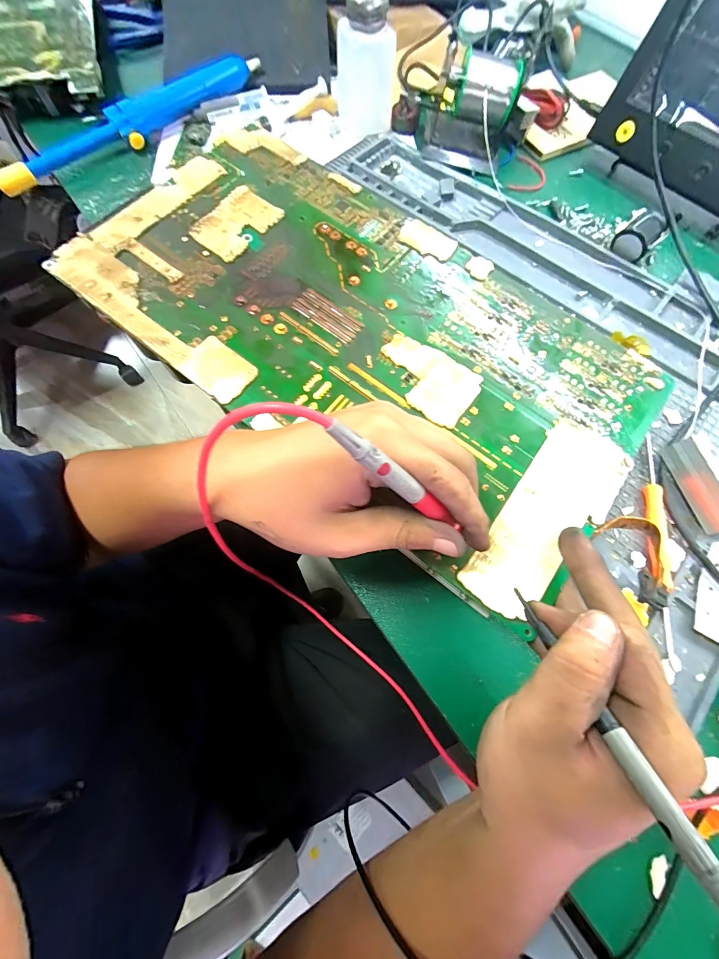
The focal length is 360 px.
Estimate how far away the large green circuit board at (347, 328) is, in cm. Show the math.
Edge pixels: (177, 169), (609, 510)
Physical span ~ 37.7 cm
Apparent span = sqrt((609 - 177)**2 + (510 - 169)**2) = 550 px
Distance = focal length * physical span / apparent span = 360 * 37.7 / 550 = 24.7 cm
